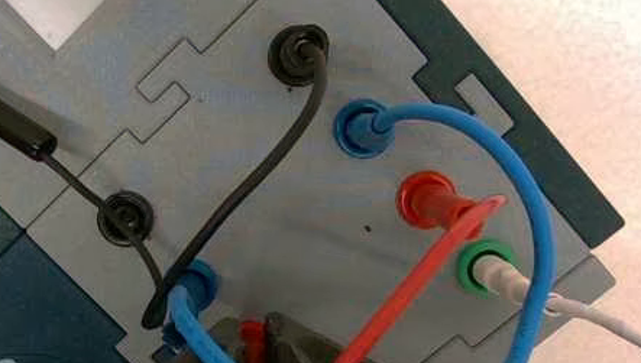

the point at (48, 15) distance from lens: 14.0 cm
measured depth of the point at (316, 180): 15.2 cm
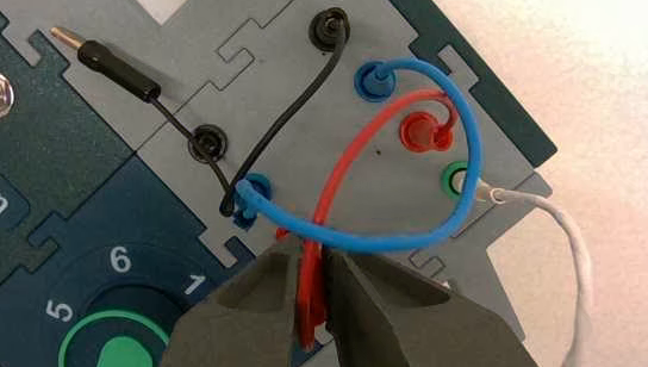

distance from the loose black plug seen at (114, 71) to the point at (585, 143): 23.3 cm
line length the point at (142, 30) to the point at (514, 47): 18.4 cm
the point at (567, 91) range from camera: 26.6 cm
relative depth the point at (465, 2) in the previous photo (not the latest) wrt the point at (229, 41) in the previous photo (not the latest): 9.3 cm
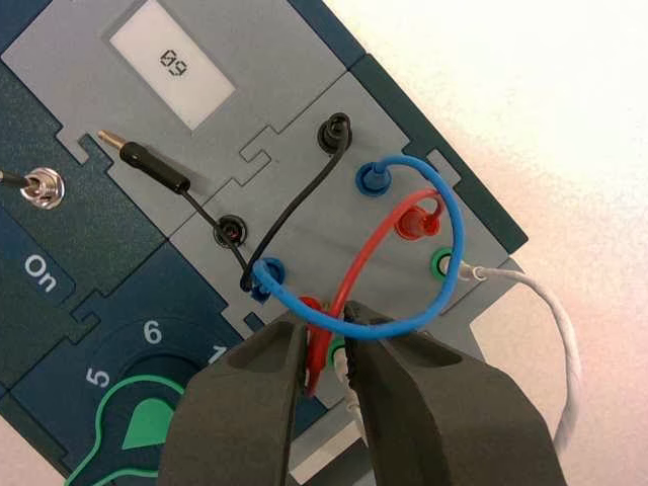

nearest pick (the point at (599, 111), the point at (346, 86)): the point at (346, 86)
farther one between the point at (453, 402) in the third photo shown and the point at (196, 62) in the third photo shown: the point at (196, 62) in the third photo shown
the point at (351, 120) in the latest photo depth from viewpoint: 17.2 cm
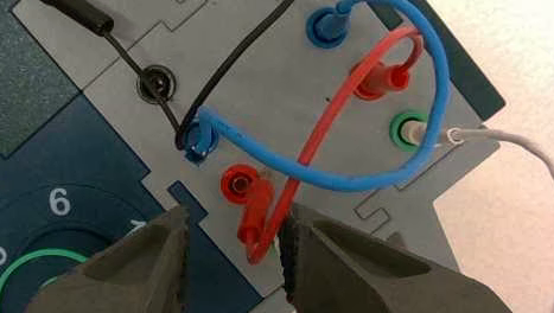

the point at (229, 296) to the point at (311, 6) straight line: 10.7 cm
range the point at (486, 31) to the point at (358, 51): 12.6 cm
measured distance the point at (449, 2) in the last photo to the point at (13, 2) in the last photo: 20.8 cm
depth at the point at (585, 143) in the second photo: 27.2 cm
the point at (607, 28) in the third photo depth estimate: 25.6 cm
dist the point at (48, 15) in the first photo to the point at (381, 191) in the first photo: 9.0 cm
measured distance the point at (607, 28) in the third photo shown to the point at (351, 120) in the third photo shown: 19.0 cm
